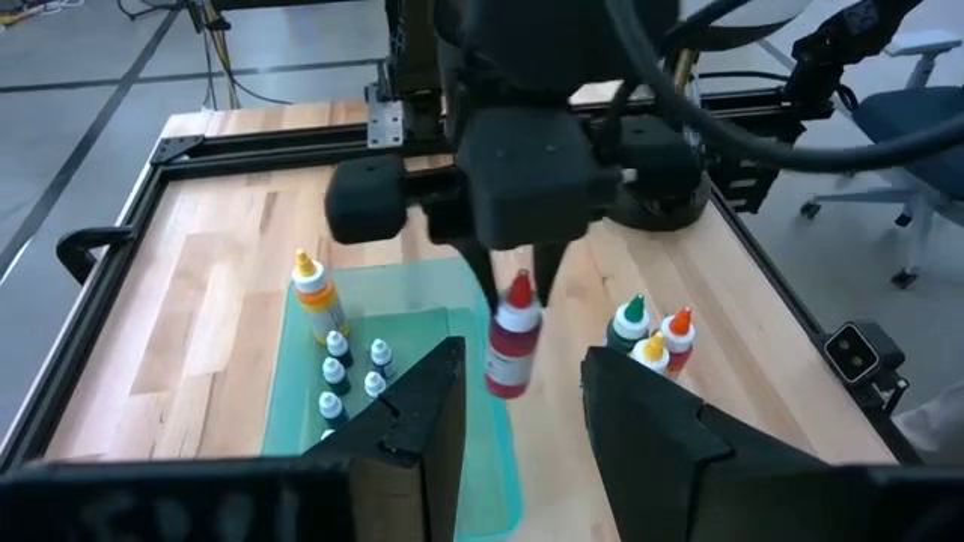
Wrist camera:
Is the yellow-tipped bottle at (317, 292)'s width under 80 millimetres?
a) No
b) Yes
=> b
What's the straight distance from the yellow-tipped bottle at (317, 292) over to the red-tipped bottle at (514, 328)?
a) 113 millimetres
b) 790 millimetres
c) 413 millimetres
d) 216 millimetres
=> d
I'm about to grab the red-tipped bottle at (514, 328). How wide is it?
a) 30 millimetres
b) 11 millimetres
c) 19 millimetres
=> a
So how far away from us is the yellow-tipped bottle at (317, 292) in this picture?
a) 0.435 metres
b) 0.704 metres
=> a
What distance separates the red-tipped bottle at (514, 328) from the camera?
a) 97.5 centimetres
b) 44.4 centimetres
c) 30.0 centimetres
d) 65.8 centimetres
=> c
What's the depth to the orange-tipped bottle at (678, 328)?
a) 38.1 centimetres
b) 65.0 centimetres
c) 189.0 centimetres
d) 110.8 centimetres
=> a
